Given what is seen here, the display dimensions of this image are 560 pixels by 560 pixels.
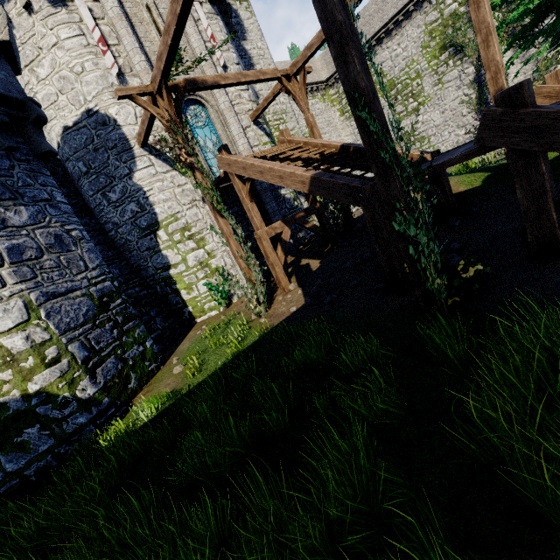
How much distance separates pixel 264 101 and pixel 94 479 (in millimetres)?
14647

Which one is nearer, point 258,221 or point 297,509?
point 297,509

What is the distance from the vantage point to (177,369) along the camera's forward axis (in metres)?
8.21

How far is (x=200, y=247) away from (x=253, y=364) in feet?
24.2

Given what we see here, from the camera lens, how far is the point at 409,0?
2427 centimetres

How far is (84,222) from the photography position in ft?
38.7

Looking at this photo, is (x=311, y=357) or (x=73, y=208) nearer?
(x=311, y=357)

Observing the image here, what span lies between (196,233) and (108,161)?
4.40 metres

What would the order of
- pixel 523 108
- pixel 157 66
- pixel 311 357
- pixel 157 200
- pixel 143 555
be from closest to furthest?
1. pixel 143 555
2. pixel 523 108
3. pixel 311 357
4. pixel 157 66
5. pixel 157 200

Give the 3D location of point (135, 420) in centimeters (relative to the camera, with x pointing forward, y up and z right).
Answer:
(658, -330, -340)

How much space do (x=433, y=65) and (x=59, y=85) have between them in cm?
2952

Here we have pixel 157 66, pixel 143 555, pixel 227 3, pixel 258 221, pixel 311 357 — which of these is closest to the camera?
pixel 143 555

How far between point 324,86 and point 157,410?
3812 centimetres

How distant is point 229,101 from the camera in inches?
511

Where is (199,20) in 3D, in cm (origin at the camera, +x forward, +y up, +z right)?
(1304, 1208, -373)

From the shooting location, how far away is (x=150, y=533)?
3.47 meters

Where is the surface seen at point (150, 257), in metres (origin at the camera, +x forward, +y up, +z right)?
(12.34, 0.98, -5.72)

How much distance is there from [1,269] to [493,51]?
1251 cm

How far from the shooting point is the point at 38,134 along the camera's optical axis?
311 inches

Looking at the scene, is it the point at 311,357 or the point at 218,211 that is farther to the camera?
the point at 218,211

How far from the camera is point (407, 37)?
85.3ft

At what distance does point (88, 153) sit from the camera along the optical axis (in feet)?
37.3

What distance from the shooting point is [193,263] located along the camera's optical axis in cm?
1230
